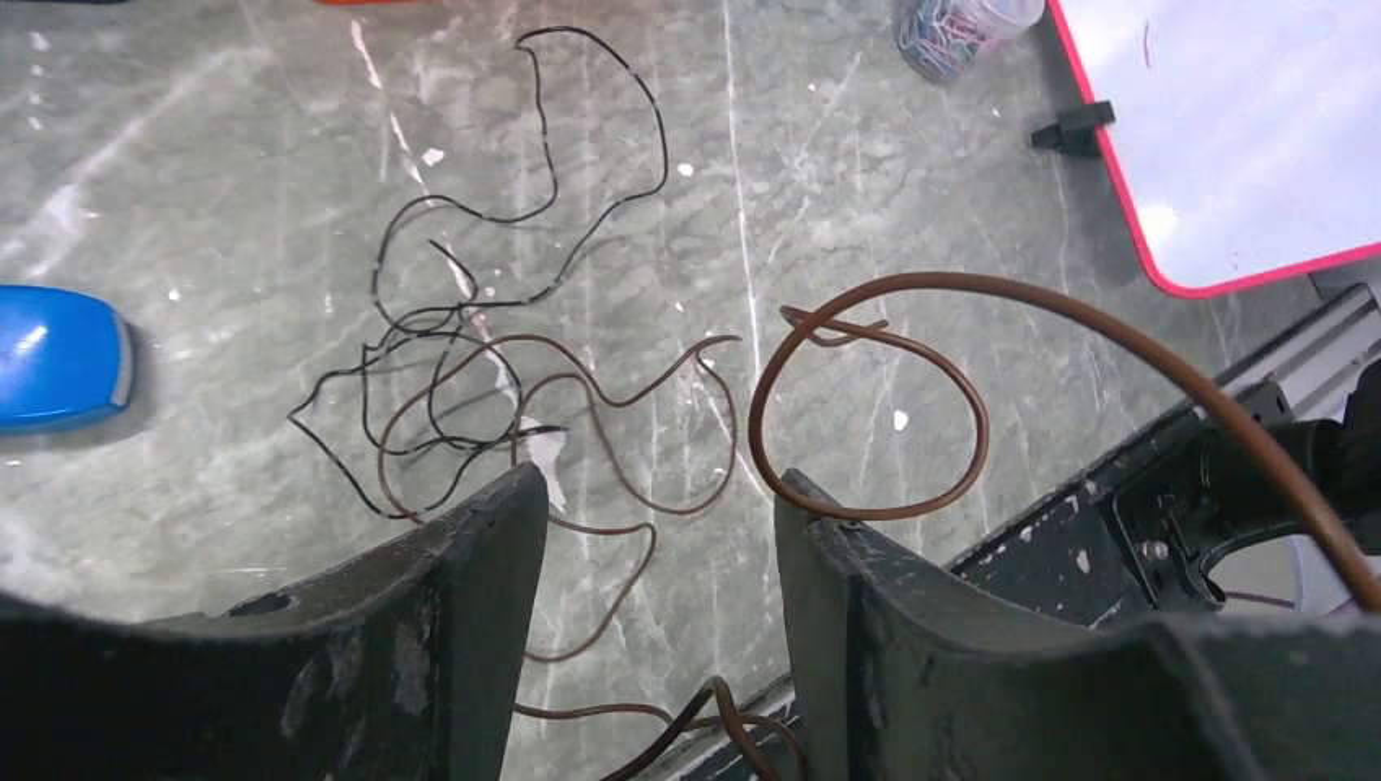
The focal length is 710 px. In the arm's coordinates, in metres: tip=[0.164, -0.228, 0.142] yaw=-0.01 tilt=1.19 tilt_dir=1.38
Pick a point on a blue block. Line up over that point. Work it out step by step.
Blue block: pixel (64, 334)
Where the gripper would land: (526, 524)
Offset right in the image ≈ -0.145 m
Offset up in the image ≈ 0.048 m
Image right, in the arm's axes = (cos(yaw), sin(yaw)) = (cos(-0.01), sin(-0.01)) = (1.000, -0.010)
Image up, in the arm's axes = (-sin(yaw), cos(yaw)) = (0.010, 1.000)
Move = offset right · image right + offset up · image up = -0.145 · (1.000, -0.010) + 0.048 · (0.010, 1.000) = (-0.145, 0.049) m
Target = tip + move = (0.164, -0.228) + (-0.145, 0.049) = (0.019, -0.179) m
Distance to move = √((-0.145)² + 0.049²) = 0.153 m
Lined up before moving (within 0.02 m)? 0.153 ≥ 0.02, so no
